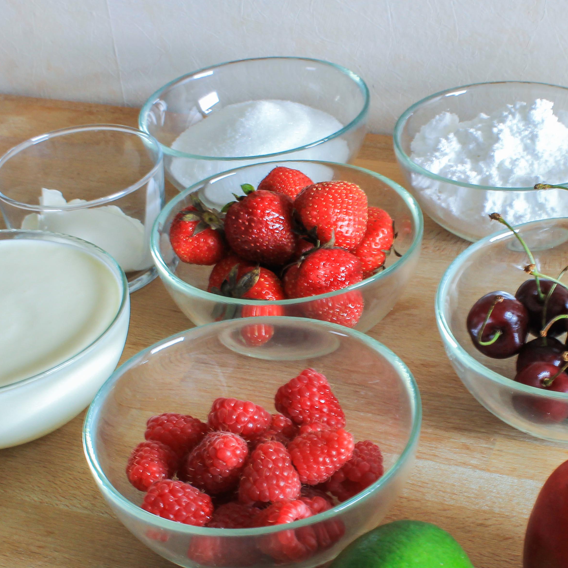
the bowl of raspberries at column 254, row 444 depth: 0.402m.
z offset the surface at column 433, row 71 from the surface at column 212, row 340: 0.160m.
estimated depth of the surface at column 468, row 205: 0.510m.
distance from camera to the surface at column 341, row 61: 0.619m.
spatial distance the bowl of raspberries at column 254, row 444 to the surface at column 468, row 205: 0.166m.
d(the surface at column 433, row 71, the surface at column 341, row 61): 0.054m.
